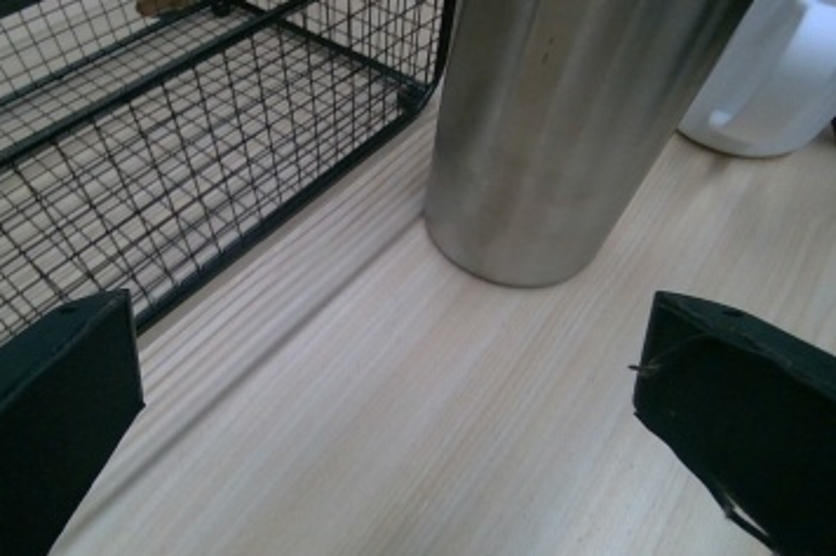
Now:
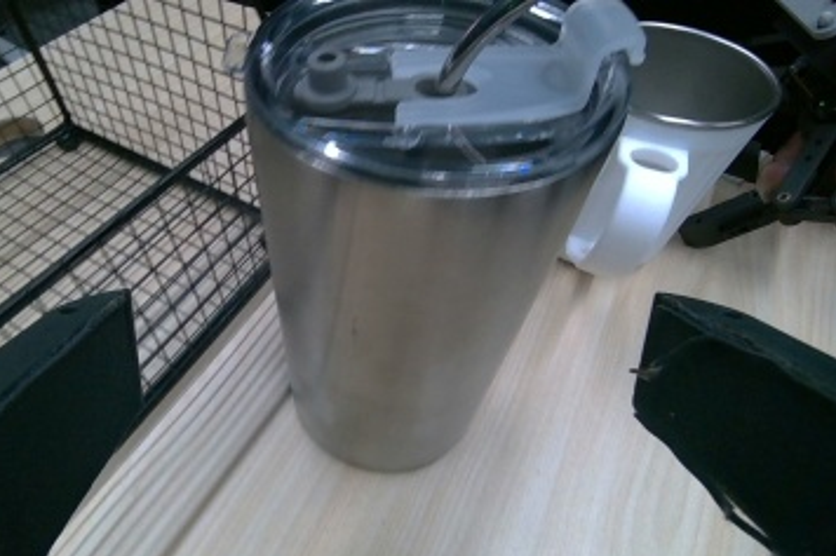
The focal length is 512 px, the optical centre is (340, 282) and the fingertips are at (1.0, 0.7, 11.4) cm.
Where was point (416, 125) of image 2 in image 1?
out of view
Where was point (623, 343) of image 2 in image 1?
[757, 219]
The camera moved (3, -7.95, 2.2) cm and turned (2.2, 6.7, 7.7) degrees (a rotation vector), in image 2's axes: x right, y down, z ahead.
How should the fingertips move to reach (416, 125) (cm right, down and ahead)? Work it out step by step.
Match in image 1: out of view, so can't triangulate
Depth by eye ~ 11.3 cm
Right of the camera = (x - centre x) * depth / focal length = (416 - 340) * 11.3 / 512 = 1.7 cm
Down from the camera = (y - centre y) * depth / focal length = (125 - 282) * 11.3 / 512 = -3.5 cm
Offset = (right, down, depth) - fingertips = (1.7, -3.5, 11.3) - (1.0, 0.7, 11.4) = (0.7, -4.2, -0.1) cm
If I closed now, would that point be between the fingertips? no
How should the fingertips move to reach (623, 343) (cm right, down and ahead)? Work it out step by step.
Match in image 1: (757, 219)
Lens distortion: small
Without the rotation = (757, 219) rotated by (-2.2, -6.7, -7.7) degrees = (654, 196)
Parallax in y = 196 - 343 = -147 px
Pixels from centre = 196 - 282 = -86 px
Depth = (focal length * move down - pixels from centre * move ahead) / parallax = (512 * (-7.95) - (-86) * 2.2) / (-147) = (-4070.4 - (-189.2)) / (-147) = -3881.2 / (-147) = 26.4 cm
Right of the camera = (x - centre x) * depth / focal length = (623 - 340) * 26.4 / 512 = 14.6 cm
Down from the camera = (y - centre y) * depth / focal length = (343 - 282) * 26.4 / 512 = 3.1 cm
Offset = (right, down, depth) - fingertips = (14.6, 3.1, 26.4) - (1.0, 0.7, 11.4) = (13.6, 2.4, 15.0) cm
If I closed now, would that point be between the fingertips? no
